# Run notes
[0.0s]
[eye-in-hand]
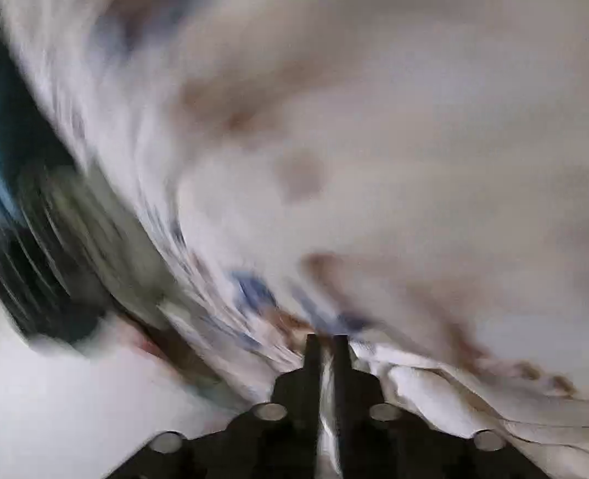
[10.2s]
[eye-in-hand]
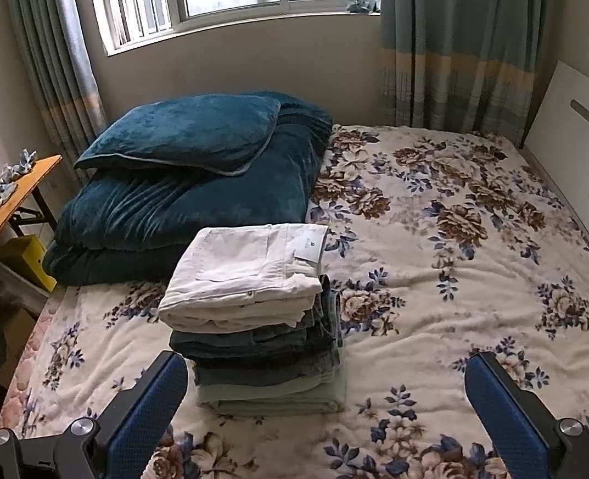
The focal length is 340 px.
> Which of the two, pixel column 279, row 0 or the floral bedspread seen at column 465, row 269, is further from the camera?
pixel column 279, row 0
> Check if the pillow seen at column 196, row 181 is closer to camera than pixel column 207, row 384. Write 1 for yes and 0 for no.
0
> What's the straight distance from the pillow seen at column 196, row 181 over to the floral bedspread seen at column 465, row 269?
approx. 70.7 cm
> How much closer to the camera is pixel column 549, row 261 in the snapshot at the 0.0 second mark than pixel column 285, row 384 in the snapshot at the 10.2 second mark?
48.8 cm
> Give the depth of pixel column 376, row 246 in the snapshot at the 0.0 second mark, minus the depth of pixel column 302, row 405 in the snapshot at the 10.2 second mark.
-46.2 cm
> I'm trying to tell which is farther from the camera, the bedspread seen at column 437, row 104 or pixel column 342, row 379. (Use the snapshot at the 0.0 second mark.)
pixel column 342, row 379
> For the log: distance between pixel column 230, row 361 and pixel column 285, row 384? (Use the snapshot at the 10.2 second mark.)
approx. 10.3 cm
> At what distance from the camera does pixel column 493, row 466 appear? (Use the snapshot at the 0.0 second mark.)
approx. 5.4 cm
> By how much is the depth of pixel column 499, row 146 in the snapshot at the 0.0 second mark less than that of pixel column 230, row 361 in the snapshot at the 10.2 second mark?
49.6 cm
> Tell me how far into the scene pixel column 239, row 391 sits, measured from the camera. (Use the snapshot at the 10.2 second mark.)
approx. 55.2 cm
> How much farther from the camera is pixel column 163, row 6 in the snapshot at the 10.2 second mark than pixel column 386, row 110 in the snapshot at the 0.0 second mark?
128.0 cm
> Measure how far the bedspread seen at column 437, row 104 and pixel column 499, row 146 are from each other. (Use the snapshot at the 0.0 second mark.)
approx. 1.5 cm
